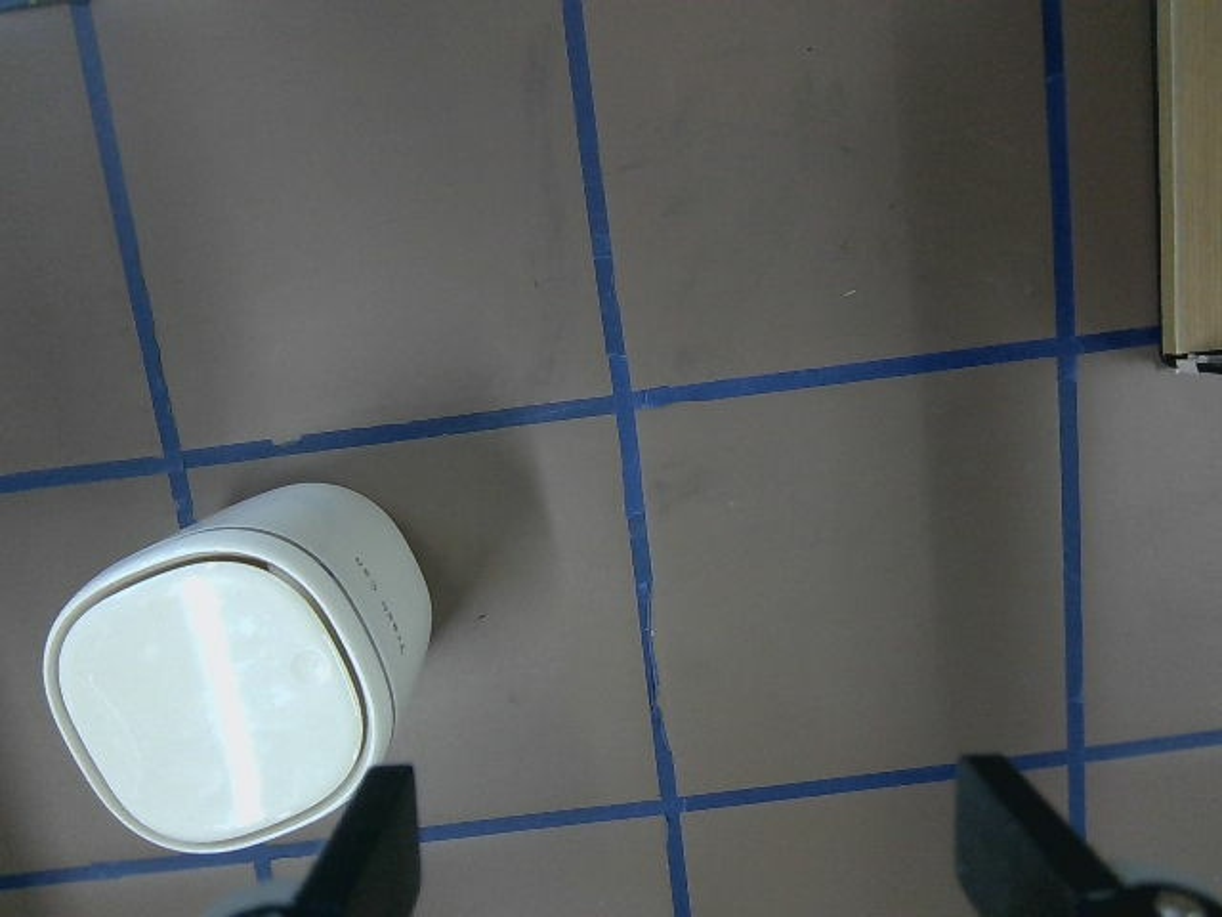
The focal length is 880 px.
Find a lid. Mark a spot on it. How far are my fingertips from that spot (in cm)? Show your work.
Where the fingertips would meet: pixel (682, 784), depth ≈ 16.0 cm
Lid: pixel (210, 696), depth ≈ 35.5 cm
Ahead = object depth - fingertip depth = 35.5 - 16.0 = 19.5 cm
Right of the fingertips ≈ -17.6 cm
Down from the fingertips ≈ 3.8 cm
Total distance = sqrt(ahead^2 + right^2 + down^2) = sqrt(19.5^2 + (-17.6)^2 + 3.8^2) = 26.5 cm
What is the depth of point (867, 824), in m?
0.516
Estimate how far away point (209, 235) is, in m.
0.448
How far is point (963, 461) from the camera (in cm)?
47.4
